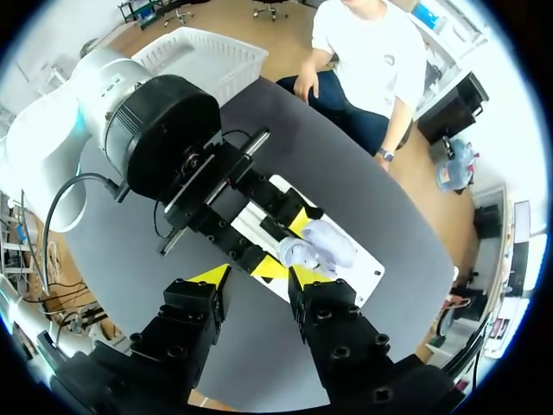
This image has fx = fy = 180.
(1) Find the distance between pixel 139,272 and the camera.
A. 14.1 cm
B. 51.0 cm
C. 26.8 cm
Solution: C. 26.8 cm
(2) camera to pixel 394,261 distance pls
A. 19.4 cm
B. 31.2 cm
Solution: B. 31.2 cm
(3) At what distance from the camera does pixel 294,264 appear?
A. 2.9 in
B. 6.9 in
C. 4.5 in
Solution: C. 4.5 in
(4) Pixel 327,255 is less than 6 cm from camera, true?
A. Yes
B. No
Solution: B. No
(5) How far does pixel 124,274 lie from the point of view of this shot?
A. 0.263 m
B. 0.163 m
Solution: A. 0.263 m
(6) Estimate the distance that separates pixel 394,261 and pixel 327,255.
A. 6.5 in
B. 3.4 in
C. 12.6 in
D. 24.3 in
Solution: C. 12.6 in
